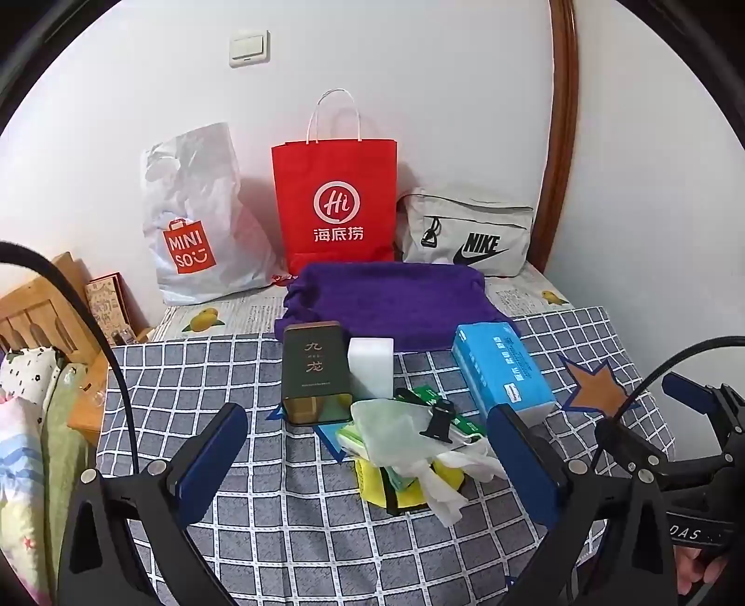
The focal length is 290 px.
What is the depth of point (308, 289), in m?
0.505
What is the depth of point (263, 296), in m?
0.530
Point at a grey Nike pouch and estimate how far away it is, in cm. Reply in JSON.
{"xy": [456, 223], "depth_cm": 54.8}
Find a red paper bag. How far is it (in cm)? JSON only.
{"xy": [335, 188], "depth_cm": 47.8}
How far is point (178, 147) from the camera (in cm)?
29.5
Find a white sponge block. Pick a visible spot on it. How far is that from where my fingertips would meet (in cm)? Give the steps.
Where the fingertips would meet: at (367, 398), depth ≈ 13.1 cm
White sponge block: at (371, 356), depth ≈ 31.3 cm
Ahead = object depth - fingertip depth = 31.3 - 13.1 = 18.2 cm
Right of the fingertips ≈ 0.4 cm
Down from the fingertips ≈ 0.1 cm
Straight-line distance = √(ahead² + right² + down²) = √(18.2² + 0.4² + 0.1²) = 18.2 cm
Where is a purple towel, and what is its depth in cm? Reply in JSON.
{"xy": [417, 304], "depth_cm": 51.3}
